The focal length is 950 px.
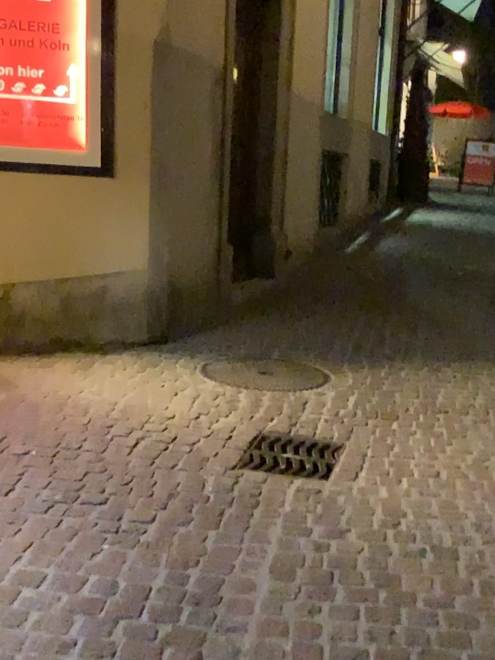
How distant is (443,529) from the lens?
3195 millimetres

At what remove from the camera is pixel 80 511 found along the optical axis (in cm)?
322

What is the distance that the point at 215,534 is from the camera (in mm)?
3121

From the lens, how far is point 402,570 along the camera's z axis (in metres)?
2.88

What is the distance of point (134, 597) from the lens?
2.65 metres

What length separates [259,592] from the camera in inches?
107

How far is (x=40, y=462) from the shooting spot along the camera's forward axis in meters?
3.67

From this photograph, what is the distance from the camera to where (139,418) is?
4.30 meters

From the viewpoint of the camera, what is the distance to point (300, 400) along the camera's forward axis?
4.70 meters
